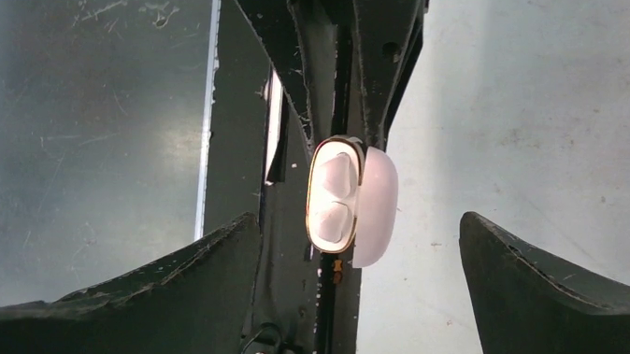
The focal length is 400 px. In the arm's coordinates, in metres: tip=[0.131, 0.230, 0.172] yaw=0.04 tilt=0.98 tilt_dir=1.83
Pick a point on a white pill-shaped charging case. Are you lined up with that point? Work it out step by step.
White pill-shaped charging case: pixel (351, 191)
Going straight down, the gripper lands at: (367, 220)
Offset right in the picture ≈ -0.010 m
Offset up in the picture ≈ 0.011 m
Picture right, in the arm's axes = (cos(yaw), sin(yaw)) = (cos(0.04), sin(0.04)) = (0.999, 0.040)
Picture up, in the arm's axes = (-sin(yaw), cos(yaw)) = (-0.040, 0.999)
Move = offset right · picture right + offset up · picture up = -0.010 · (0.999, 0.040) + 0.011 · (-0.040, 0.999) = (-0.010, 0.011) m
Goal = tip + move = (0.131, 0.230) + (-0.010, 0.011) = (0.121, 0.241) m
Length of the move = √((-0.010)² + 0.011²) = 0.015 m
Lined up (within 0.02 m)? 0.015 < 0.02, so yes
